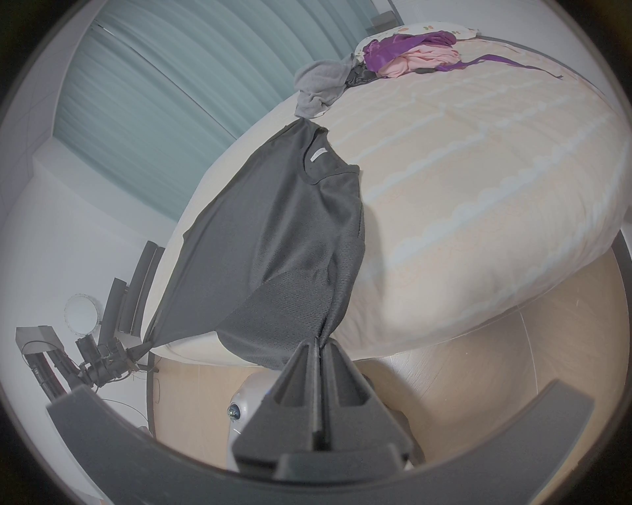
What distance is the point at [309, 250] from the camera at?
164 millimetres
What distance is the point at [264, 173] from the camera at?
341 millimetres
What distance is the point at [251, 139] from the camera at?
719 millimetres
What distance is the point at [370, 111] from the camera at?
257 millimetres
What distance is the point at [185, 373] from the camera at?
946 millimetres
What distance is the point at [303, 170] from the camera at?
262 millimetres
